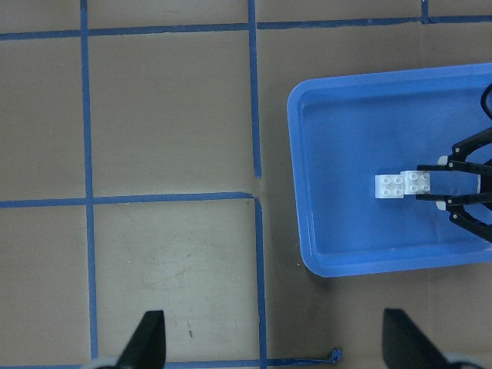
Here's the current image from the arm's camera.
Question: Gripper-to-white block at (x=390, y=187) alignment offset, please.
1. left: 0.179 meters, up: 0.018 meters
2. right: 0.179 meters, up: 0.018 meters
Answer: 2.

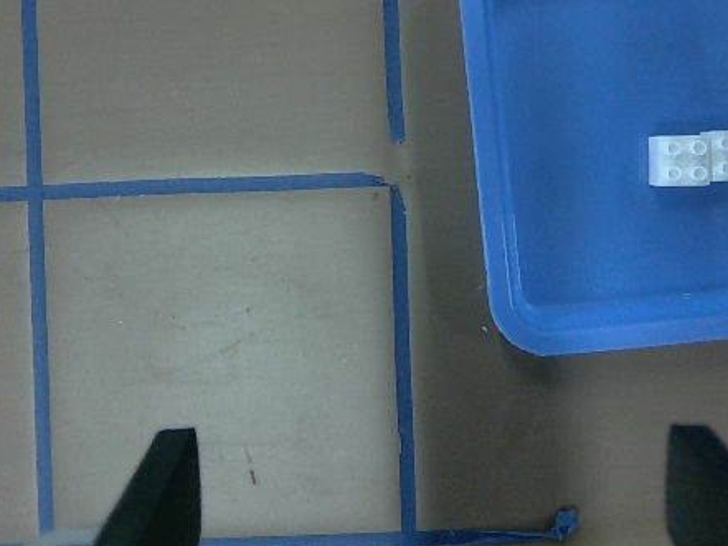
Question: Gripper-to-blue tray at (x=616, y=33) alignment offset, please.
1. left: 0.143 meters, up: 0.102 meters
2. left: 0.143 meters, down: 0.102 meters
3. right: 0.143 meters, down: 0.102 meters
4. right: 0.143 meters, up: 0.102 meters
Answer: 4.

